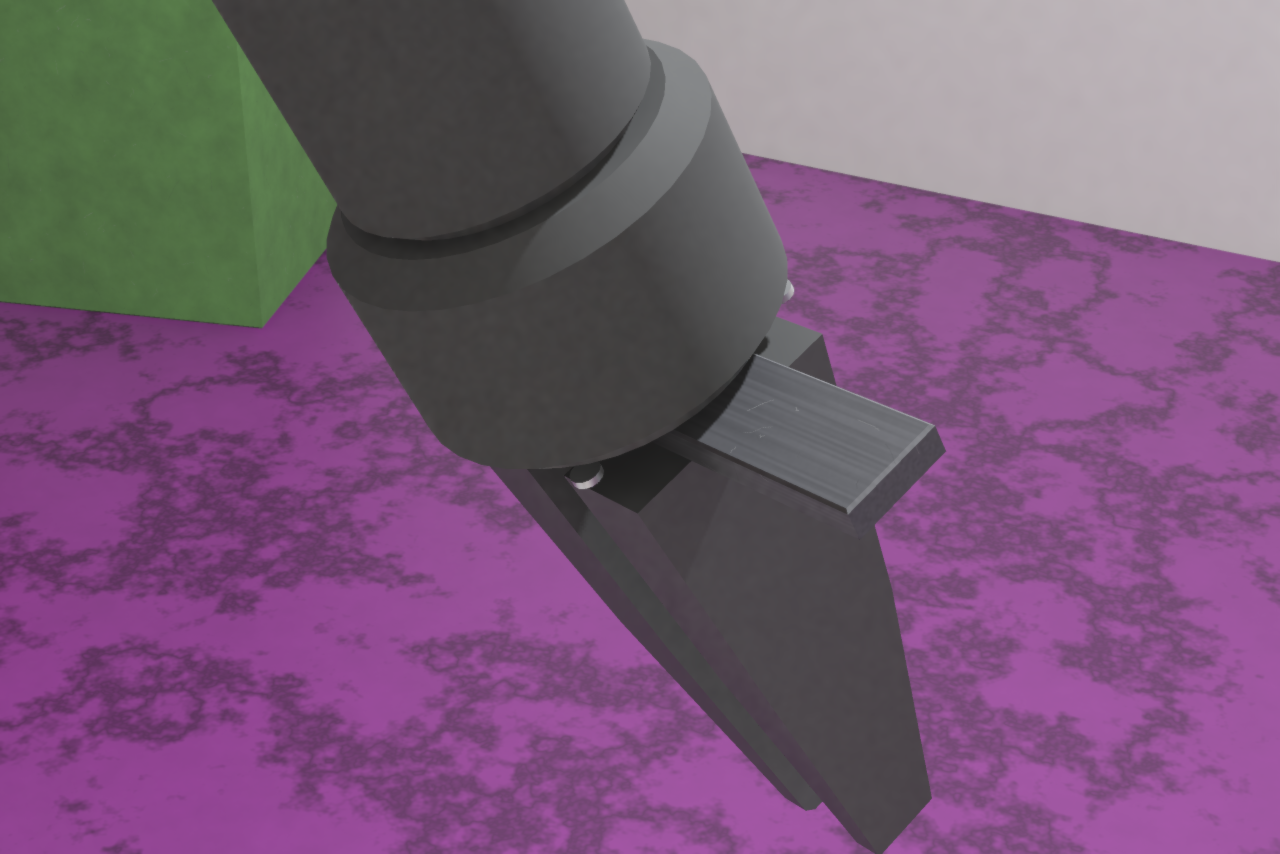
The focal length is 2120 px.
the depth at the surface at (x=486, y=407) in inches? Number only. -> 11.8
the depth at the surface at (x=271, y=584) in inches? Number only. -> 96.5
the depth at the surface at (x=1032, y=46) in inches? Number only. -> 129.0
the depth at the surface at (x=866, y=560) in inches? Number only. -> 13.7
